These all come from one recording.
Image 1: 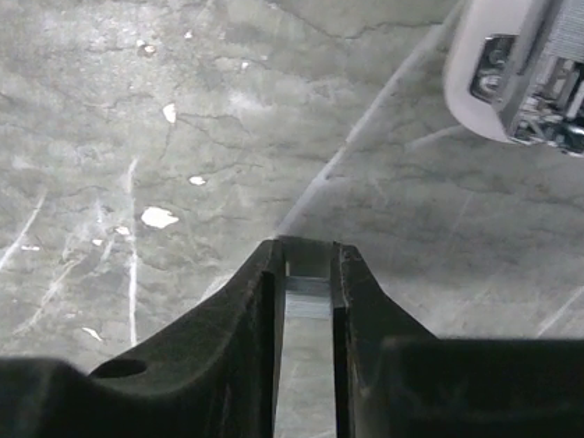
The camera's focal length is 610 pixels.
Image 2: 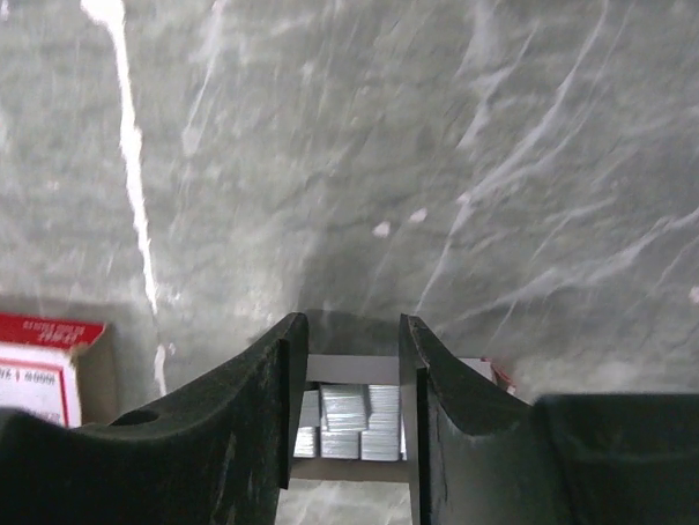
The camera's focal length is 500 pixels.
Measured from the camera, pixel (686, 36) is twelve centimetres away.
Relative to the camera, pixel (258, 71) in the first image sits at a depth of thirteen centimetres.
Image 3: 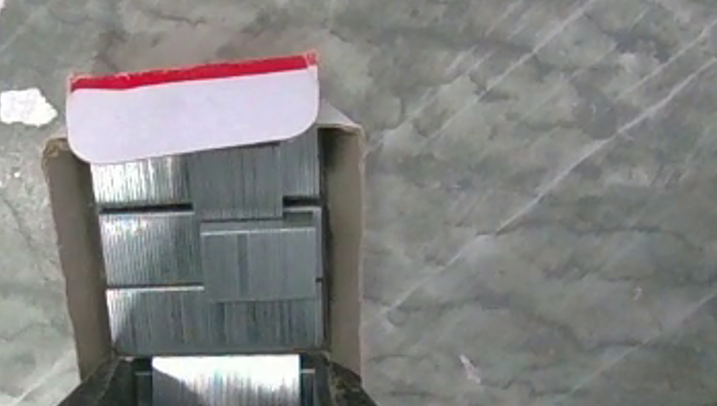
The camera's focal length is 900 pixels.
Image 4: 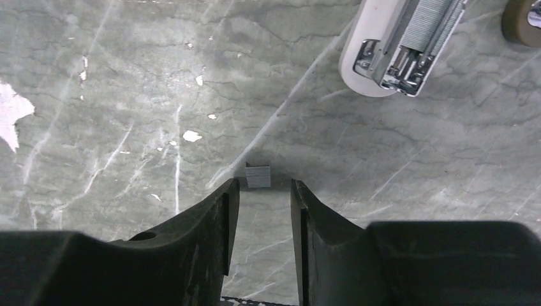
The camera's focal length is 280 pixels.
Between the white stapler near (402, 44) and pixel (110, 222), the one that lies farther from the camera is pixel (110, 222).
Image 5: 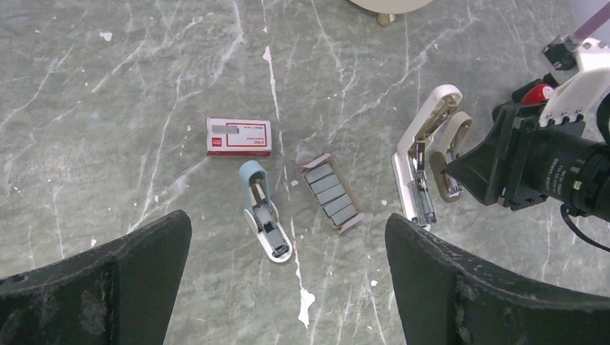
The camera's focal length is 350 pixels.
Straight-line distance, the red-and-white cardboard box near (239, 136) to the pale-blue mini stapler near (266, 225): ten centimetres.
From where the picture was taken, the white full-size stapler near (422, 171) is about forty-one centimetres away.
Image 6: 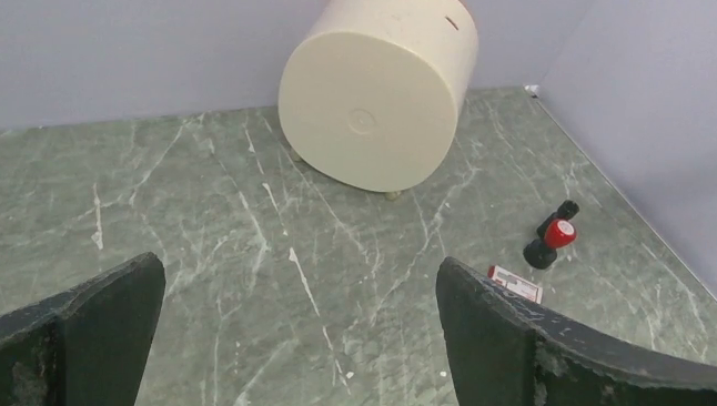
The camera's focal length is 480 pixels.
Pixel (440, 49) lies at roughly fifty-five centimetres from the camera.
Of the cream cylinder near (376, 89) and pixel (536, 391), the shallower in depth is pixel (536, 391).
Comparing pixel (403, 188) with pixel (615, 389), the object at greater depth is pixel (403, 188).
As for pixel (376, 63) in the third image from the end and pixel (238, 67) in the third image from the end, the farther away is pixel (238, 67) in the third image from the end.
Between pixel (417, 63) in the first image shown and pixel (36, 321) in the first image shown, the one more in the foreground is pixel (417, 63) in the first image shown.
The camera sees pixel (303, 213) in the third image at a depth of fourteen centimetres.
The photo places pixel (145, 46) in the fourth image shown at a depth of eleven centimetres.
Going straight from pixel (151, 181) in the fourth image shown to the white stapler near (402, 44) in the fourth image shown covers thirteen centimetres.
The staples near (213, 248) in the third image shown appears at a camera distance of thirteen centimetres.
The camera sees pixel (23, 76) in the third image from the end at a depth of twelve centimetres.
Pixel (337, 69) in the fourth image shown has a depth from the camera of twelve centimetres.
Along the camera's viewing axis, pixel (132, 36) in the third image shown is thirteen centimetres out.
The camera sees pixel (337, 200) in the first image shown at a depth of fifteen centimetres.
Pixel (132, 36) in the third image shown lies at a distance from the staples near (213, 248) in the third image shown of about three centimetres.
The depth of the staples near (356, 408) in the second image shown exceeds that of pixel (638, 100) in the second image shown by three centimetres.
